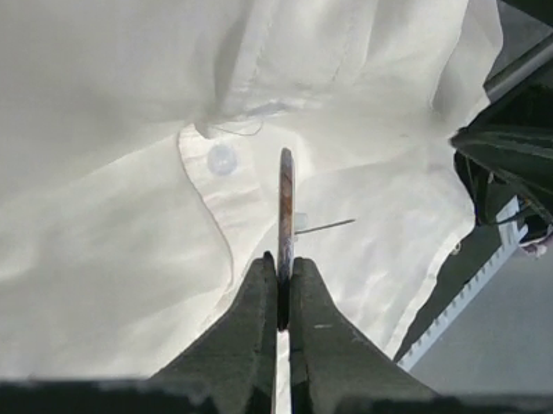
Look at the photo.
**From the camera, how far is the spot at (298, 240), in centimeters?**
About 30 centimeters

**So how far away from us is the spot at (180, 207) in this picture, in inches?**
About 9 inches

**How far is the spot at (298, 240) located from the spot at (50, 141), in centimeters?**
About 13 centimeters

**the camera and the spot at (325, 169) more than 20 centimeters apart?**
Yes

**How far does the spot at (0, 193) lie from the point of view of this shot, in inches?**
About 8 inches

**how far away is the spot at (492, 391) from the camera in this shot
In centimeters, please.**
About 46 centimeters

